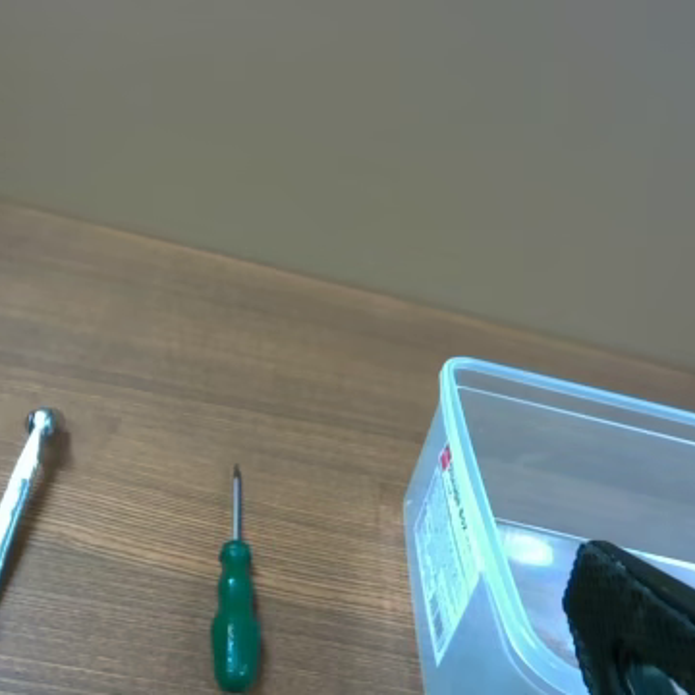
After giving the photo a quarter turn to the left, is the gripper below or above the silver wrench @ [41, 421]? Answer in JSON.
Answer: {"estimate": "above"}
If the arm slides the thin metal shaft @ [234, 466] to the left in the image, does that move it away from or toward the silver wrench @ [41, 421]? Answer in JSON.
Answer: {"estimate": "toward"}
